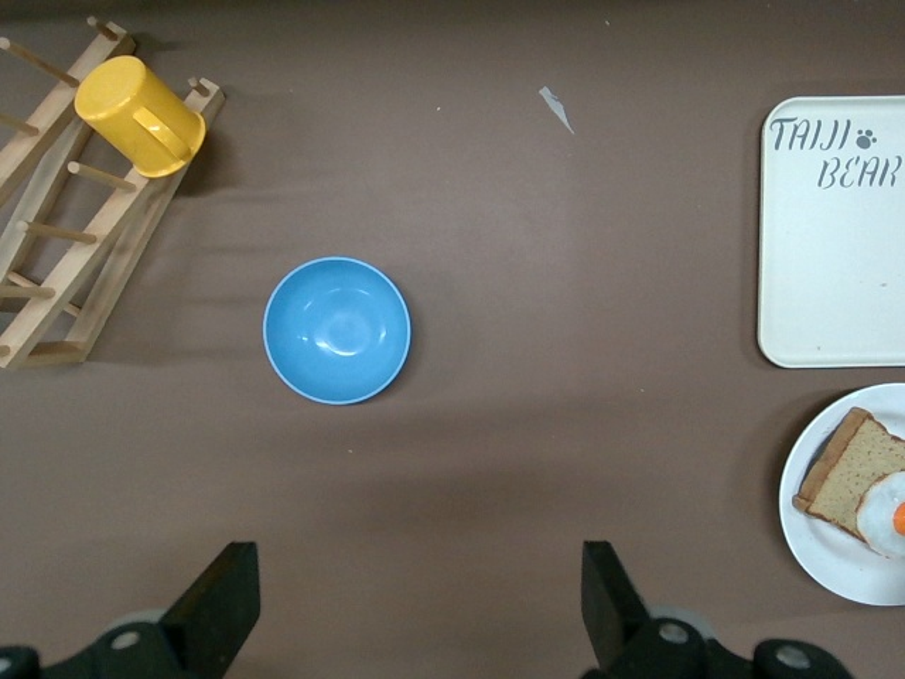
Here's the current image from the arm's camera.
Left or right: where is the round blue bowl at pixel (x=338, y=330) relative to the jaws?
left
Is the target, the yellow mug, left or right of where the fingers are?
left
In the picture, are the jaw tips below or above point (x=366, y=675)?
above
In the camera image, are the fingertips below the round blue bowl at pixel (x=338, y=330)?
yes
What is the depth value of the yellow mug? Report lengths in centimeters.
42.6
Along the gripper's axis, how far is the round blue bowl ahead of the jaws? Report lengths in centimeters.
37.7
